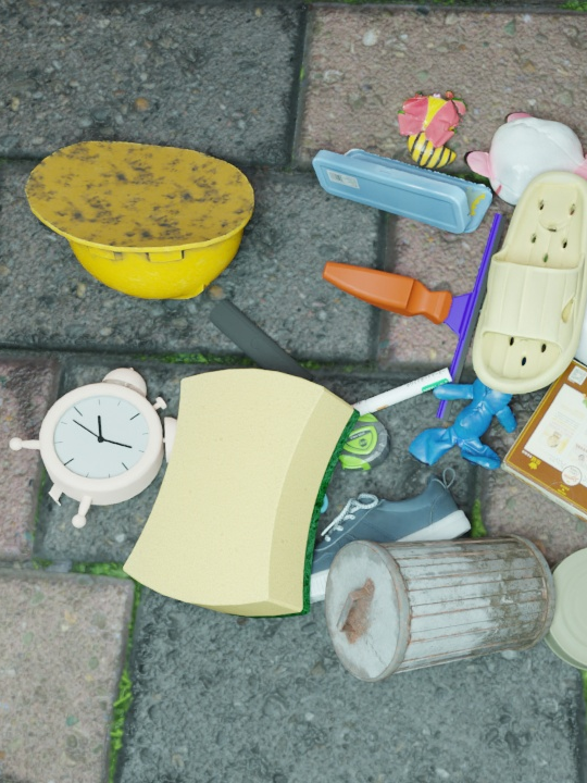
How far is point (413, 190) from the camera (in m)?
1.131
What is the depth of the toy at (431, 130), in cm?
122.3
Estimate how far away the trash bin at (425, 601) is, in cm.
98.1
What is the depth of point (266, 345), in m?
1.162
